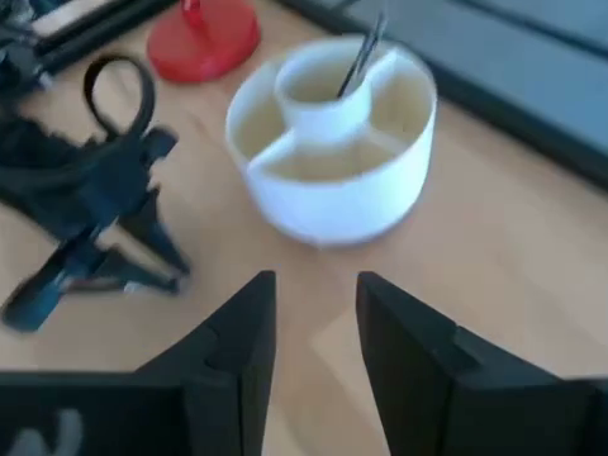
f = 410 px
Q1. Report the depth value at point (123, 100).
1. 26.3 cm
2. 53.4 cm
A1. 2. 53.4 cm

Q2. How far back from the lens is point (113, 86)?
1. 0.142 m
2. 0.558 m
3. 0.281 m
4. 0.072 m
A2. 2. 0.558 m

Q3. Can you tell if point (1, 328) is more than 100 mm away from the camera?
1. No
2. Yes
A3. 2. Yes

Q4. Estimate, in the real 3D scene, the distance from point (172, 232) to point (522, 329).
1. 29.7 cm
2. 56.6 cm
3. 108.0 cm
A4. 1. 29.7 cm

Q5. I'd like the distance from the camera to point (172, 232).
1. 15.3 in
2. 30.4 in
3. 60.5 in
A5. 1. 15.3 in

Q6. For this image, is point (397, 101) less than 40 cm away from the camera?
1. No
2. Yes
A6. 2. Yes

